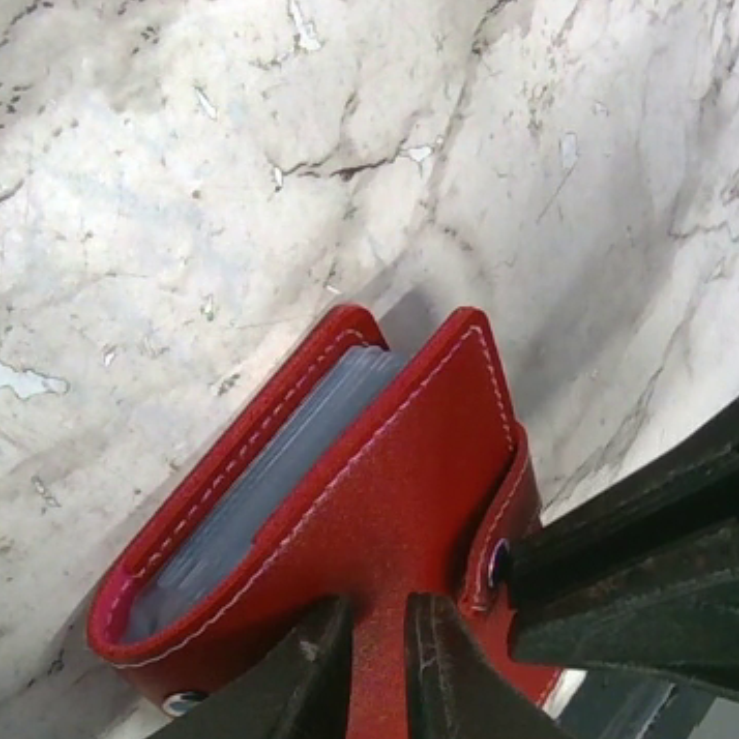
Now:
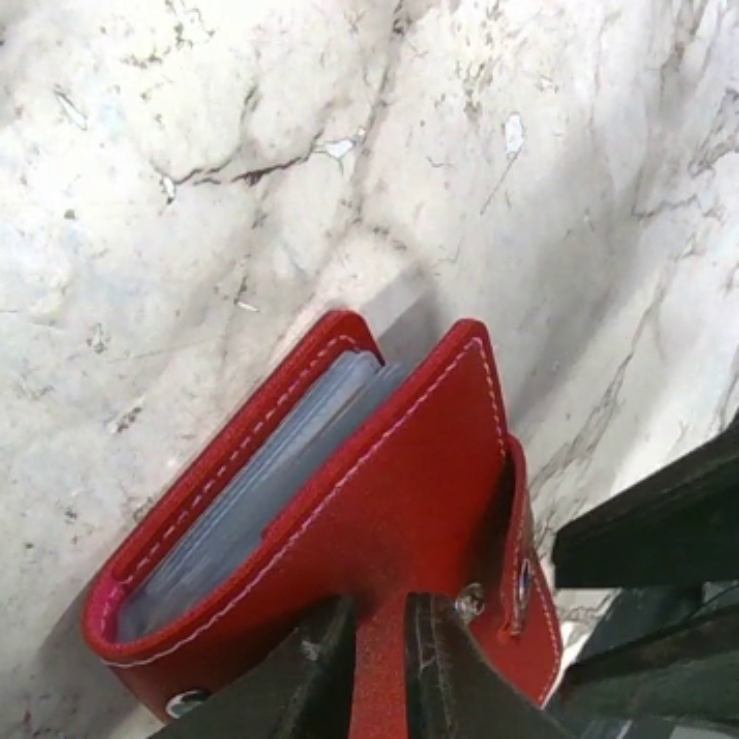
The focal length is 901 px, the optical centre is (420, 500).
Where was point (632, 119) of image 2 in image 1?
[672, 145]
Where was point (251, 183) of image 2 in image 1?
[345, 178]
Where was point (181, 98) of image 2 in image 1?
[294, 98]
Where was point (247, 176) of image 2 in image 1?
[342, 172]
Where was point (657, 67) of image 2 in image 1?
[697, 99]
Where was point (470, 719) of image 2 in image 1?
on the gripper
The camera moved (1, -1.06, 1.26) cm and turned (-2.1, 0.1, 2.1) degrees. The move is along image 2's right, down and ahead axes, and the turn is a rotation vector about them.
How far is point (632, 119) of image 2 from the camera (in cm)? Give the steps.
In image 1: (672, 145)
Lens distortion: small
Without the rotation = (672, 145) rotated by (2.1, -0.1, -2.1) degrees = (660, 97)
Shift in x = 660 − 632 = 28 px
Pixels from centre = 660 − 420 = 240 px
Depth = (focal length × move right − pixels from centre × move ahead) ÷ shift = (901 × 1 − 240 × 1.26) ÷ 28 = (901 − 302.4) ÷ 28 = 598.6 ÷ 28 = 21.4 cm
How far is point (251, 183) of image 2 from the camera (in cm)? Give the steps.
In image 1: (345, 178)
Lens distortion: small
Without the rotation = (345, 178) rotated by (2.1, -0.1, -2.1) degrees = (330, 143)
Shift in x = 330 − 251 = 79 px
Pixels from centre = 330 − 420 = -90 px
Depth = (focal length × move right − pixels from centre × move ahead) ÷ shift = (901 × 1 − (-90) × 1.26) ÷ 79 = (901 − (-113.4)) ÷ 79 = 1014.4 ÷ 79 = 12.8 cm
